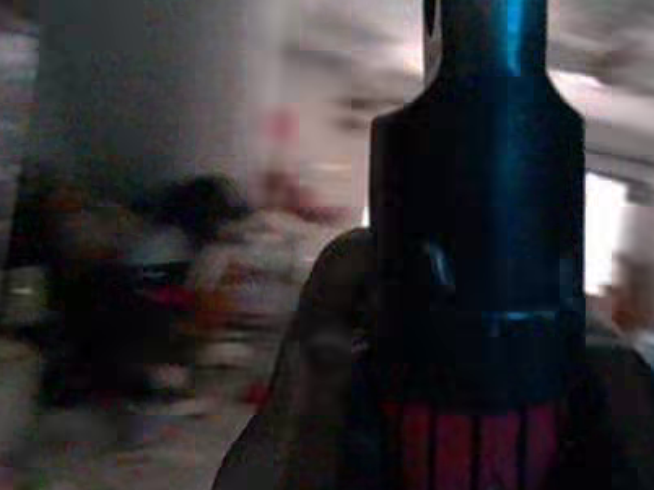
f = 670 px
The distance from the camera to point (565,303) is 6.3 centimeters.
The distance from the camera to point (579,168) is 6.3 centimeters.
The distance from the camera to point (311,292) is 8.4 centimeters.
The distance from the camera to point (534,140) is 6.1 centimeters.
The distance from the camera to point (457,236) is 6.2 centimeters.
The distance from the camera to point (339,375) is 6.6 centimeters.
